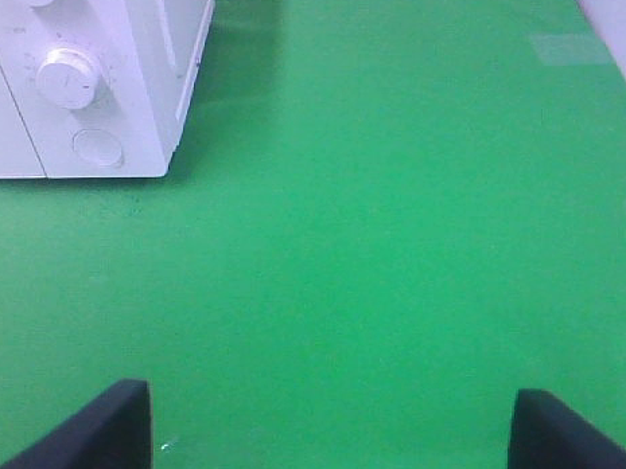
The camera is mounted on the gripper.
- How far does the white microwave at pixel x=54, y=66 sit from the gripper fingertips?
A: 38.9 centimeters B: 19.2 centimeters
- A
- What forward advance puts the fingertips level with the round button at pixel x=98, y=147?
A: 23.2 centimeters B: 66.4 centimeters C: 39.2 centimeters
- C
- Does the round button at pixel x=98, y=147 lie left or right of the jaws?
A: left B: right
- A
